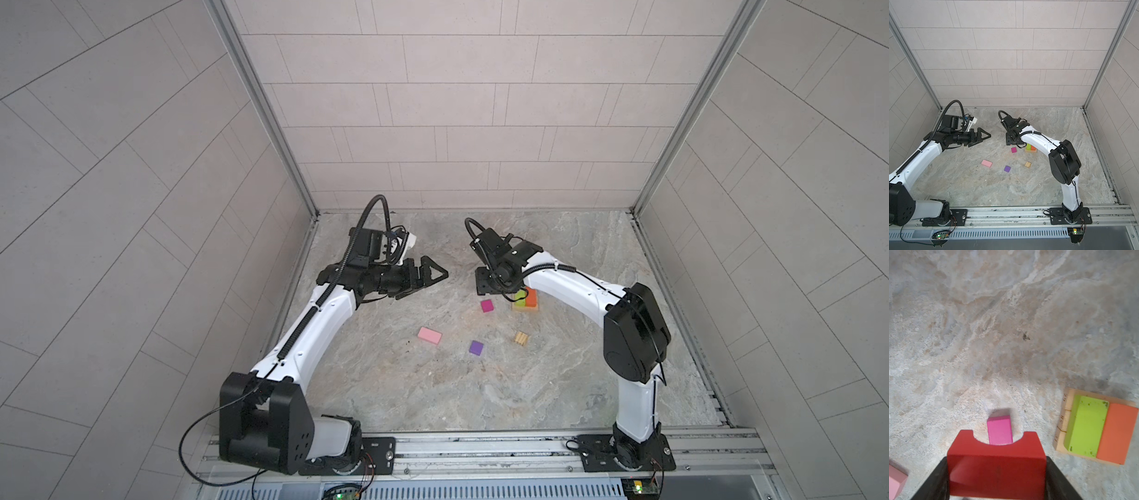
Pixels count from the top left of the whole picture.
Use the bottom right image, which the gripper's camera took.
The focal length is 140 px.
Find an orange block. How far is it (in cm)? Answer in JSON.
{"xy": [1115, 433], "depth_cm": 14.8}
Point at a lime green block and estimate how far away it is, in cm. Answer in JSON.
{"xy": [1086, 426], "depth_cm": 15.1}
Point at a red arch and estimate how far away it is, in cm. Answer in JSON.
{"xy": [996, 451], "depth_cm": 8.8}
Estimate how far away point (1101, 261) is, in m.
0.168
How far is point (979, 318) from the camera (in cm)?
18.6
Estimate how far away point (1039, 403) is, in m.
0.185
